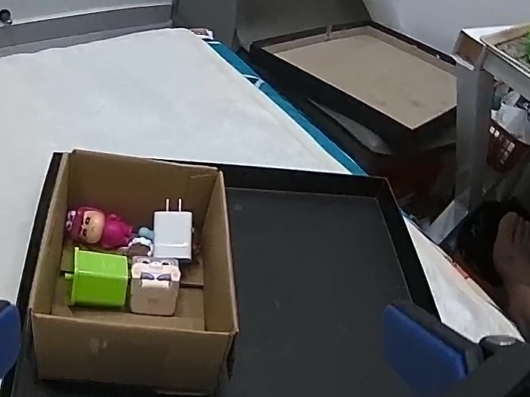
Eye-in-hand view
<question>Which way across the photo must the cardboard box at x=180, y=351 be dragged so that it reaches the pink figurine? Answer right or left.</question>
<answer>left</answer>
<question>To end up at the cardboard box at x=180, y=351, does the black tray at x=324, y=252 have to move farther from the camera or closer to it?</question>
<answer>closer</answer>
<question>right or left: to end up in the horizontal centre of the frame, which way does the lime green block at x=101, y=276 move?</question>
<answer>right</answer>
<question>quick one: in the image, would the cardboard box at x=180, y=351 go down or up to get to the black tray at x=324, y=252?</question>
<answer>up</answer>
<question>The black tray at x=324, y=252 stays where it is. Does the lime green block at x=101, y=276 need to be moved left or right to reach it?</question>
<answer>right</answer>
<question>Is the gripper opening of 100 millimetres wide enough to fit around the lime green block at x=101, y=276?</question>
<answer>yes</answer>
